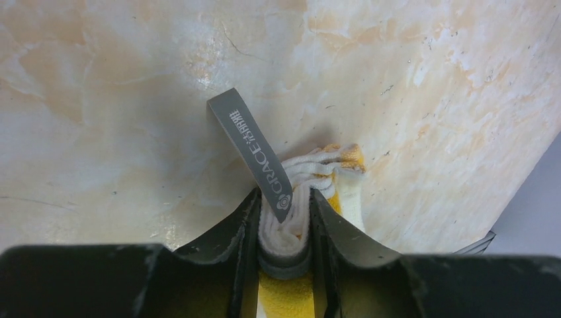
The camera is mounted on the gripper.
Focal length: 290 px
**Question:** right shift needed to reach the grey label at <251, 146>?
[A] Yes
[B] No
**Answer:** B

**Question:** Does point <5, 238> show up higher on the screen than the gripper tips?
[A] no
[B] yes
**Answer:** A

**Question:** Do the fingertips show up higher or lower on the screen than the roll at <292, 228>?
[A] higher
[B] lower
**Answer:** A

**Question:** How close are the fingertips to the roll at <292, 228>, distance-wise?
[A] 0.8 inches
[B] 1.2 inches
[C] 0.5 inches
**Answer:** B

